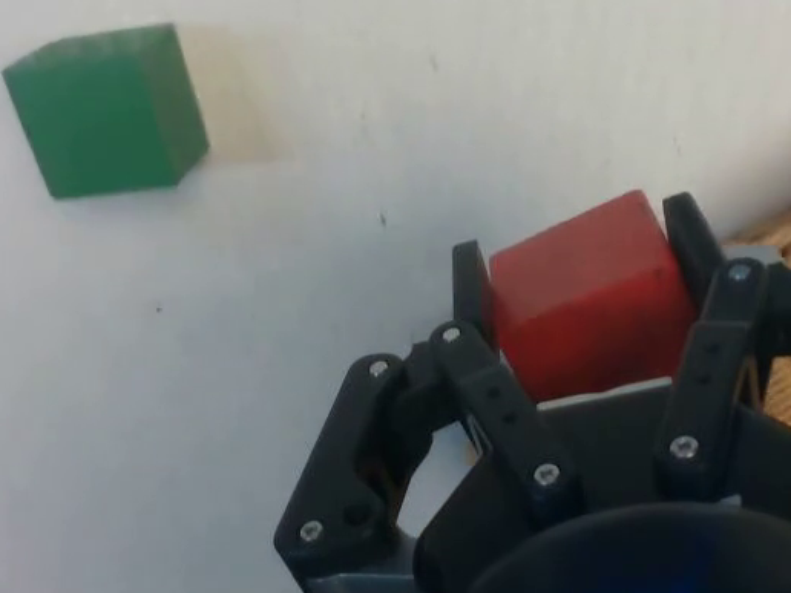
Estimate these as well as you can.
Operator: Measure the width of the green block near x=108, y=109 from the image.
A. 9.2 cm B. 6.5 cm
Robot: B
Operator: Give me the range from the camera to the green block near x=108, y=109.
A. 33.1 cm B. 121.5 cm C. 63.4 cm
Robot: A
